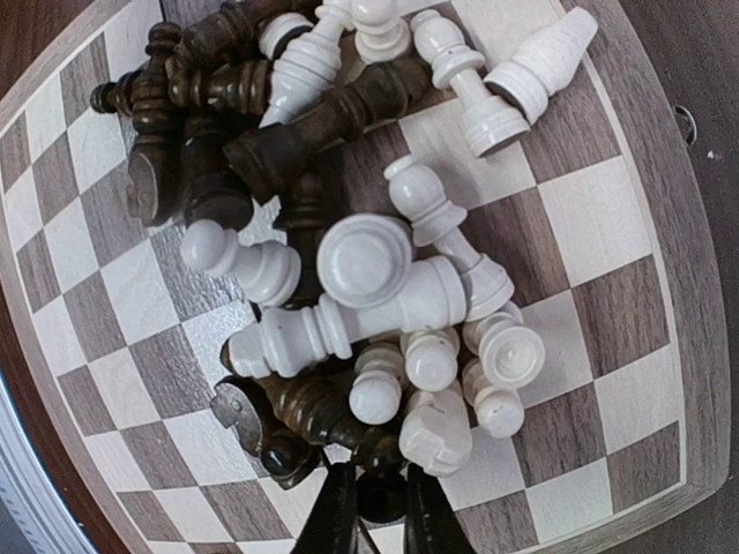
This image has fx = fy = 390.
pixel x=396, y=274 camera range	62 mm
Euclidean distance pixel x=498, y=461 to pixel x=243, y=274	94 mm
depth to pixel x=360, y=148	104 mm
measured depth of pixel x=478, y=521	114 mm
